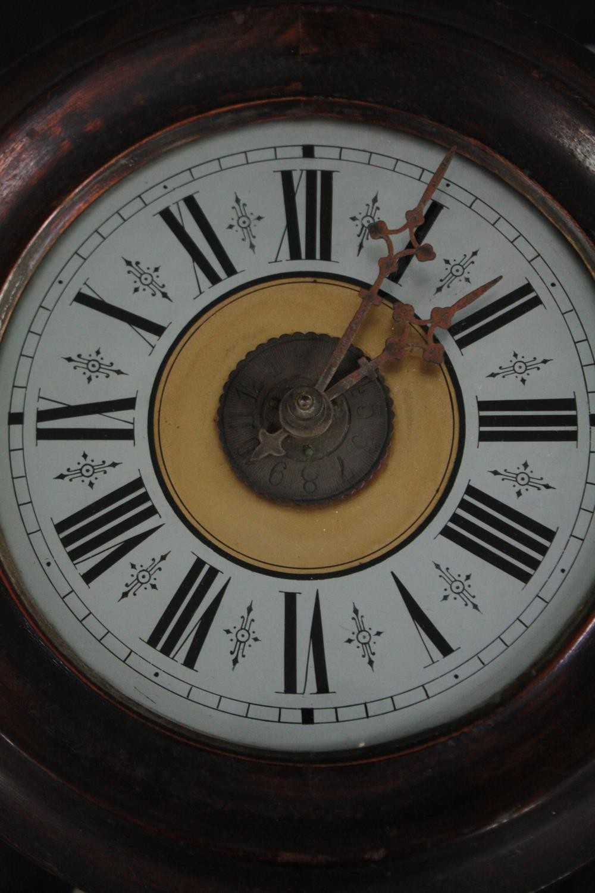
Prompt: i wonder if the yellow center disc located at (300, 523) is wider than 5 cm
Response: Yes.

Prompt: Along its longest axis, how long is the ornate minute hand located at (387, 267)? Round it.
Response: 10 cm.

